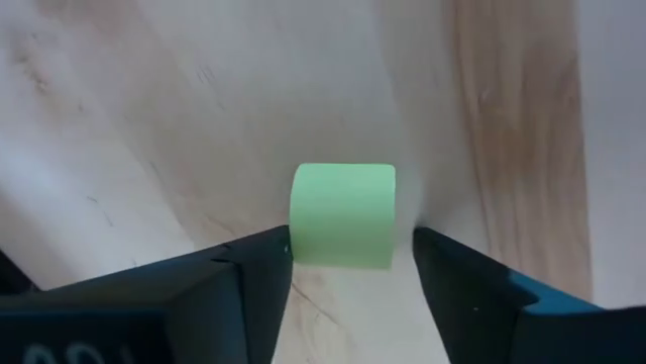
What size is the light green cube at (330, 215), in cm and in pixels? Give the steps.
True span ≈ 2.8 cm
Edges: (289, 214), (395, 217)
Span in the image = √((395 − 289)² + (217 − 214)²) = 106 px
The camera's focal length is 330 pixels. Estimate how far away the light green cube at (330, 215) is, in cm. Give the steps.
Distance = focal length × true span ÷ span in the image = 330 × 2.8 ÷ 106 = 8.7 cm
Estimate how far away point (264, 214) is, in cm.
10.6
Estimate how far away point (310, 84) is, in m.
0.084
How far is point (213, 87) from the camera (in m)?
0.089
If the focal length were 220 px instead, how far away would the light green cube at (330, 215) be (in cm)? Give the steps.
Distance = focal length × true span ÷ span in the image = 220 × 2.8 ÷ 106 = 5.8 cm
